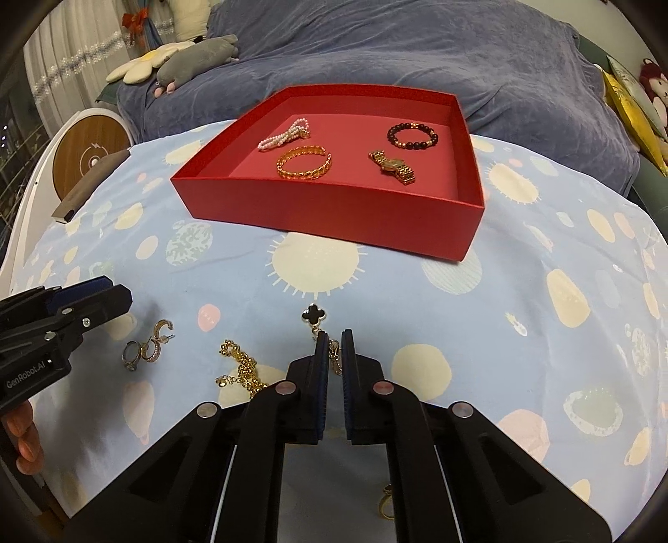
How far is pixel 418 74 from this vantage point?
541 millimetres

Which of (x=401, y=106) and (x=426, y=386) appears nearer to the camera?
(x=426, y=386)

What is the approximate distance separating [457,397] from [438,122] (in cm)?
32.2

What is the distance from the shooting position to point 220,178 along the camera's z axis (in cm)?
16.4

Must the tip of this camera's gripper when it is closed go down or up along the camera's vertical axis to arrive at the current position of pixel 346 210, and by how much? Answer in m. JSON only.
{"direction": "up", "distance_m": 0.074}

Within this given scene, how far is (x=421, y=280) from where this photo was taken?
16.1 centimetres

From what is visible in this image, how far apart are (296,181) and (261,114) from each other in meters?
0.203

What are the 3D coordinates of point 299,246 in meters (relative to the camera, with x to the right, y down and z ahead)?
(-0.025, -0.018, 0.184)

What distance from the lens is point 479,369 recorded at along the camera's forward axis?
0.406 ft

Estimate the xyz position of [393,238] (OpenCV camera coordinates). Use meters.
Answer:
(0.039, -0.021, 0.164)

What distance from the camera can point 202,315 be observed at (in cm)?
15.8

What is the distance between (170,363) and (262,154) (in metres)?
0.239

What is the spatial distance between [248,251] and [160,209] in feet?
0.498

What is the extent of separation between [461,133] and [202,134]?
0.375 m

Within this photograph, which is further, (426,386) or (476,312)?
(476,312)

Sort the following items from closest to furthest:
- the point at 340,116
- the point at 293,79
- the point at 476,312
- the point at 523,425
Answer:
the point at 523,425, the point at 476,312, the point at 340,116, the point at 293,79

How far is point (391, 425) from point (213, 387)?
4.45 inches

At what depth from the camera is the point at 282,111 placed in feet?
1.025

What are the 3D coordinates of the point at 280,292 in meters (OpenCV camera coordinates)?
(-0.035, 0.014, 0.164)

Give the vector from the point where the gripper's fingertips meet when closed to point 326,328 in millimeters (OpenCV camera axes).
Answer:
(-6, -3, 19)

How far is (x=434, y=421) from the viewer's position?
6.5 centimetres

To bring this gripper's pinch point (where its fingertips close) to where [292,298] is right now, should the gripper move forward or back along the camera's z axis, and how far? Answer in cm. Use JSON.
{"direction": "forward", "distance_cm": 3.2}

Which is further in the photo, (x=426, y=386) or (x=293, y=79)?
(x=293, y=79)

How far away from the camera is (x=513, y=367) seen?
120mm

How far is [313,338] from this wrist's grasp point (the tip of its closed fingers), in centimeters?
2.0

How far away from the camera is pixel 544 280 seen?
144 mm

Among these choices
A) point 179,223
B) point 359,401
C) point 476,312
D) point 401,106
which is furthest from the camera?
point 401,106
